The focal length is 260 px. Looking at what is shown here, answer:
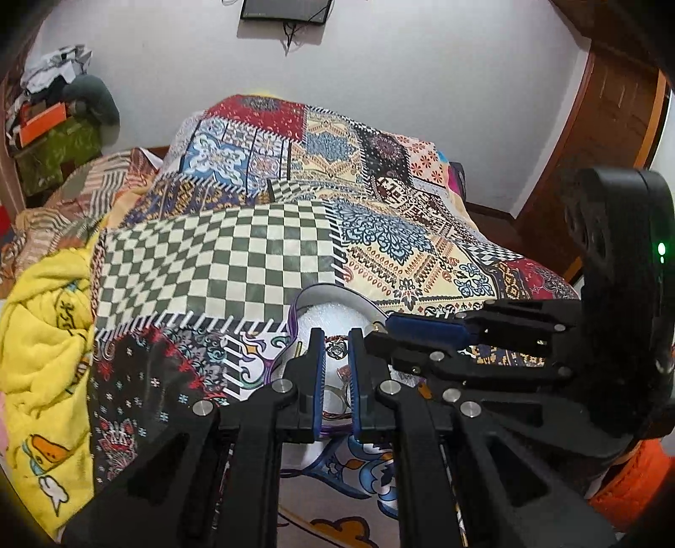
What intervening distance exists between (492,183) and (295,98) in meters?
1.55

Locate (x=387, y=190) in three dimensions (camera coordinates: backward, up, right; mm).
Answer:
(-555, 183, 109)

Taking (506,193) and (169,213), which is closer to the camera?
(169,213)

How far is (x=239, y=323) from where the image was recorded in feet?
0.58

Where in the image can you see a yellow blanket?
(46, 337)

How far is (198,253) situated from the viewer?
0.20m

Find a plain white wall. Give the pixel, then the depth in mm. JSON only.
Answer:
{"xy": [422, 63], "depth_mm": 1008}

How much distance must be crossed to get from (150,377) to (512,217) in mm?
2523

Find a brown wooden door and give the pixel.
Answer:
(598, 126)

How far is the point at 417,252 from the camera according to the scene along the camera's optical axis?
255mm

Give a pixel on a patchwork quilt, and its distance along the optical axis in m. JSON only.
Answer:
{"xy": [262, 252], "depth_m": 0.211}

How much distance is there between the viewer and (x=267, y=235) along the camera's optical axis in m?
0.22

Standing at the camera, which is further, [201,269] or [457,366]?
[201,269]

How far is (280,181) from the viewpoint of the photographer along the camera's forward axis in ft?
1.37

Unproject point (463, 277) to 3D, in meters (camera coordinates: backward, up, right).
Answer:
(-0.257, -0.006, 0.135)

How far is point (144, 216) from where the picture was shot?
0.30 meters

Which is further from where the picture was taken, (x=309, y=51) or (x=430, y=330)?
(x=309, y=51)

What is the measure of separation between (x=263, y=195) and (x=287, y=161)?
0.460ft

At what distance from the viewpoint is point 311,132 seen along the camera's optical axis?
57.0cm

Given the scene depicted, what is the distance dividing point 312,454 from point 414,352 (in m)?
0.09

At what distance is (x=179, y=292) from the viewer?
0.17 m

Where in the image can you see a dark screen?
[284,9]
